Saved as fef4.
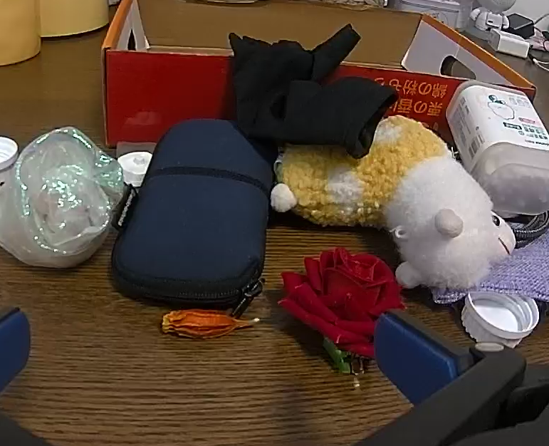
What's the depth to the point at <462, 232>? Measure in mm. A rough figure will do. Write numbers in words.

two hundred forty-two millimetres

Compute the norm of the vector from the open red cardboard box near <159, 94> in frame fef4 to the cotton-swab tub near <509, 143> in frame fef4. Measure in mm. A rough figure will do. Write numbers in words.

two hundred twenty-six millimetres

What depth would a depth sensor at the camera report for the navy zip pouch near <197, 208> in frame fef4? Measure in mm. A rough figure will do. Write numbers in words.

two hundred fifty-six millimetres

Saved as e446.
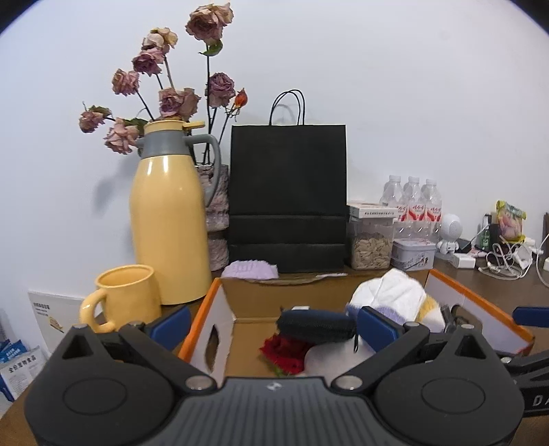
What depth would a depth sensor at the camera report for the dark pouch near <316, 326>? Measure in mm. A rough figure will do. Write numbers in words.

two hundred five millimetres

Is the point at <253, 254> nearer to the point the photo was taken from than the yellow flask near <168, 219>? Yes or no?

no

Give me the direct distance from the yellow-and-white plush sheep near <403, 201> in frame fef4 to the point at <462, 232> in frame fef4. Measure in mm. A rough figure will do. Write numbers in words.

thirty-nine millimetres

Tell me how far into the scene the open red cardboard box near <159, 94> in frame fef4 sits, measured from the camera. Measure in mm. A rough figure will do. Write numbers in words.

three hundred thirty-three millimetres

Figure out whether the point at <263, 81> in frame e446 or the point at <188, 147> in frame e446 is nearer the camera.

the point at <188, 147> in frame e446

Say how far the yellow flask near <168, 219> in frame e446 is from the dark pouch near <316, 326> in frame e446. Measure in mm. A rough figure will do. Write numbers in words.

two hundred ninety millimetres

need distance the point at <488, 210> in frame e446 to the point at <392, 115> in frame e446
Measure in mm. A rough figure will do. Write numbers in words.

four hundred ninety-one millimetres

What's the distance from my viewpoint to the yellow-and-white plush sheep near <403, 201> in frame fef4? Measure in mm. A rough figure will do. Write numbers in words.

two hundred sixty-nine millimetres

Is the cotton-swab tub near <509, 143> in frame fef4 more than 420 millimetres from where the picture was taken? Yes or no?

no

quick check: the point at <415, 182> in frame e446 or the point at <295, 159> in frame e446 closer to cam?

the point at <295, 159> in frame e446

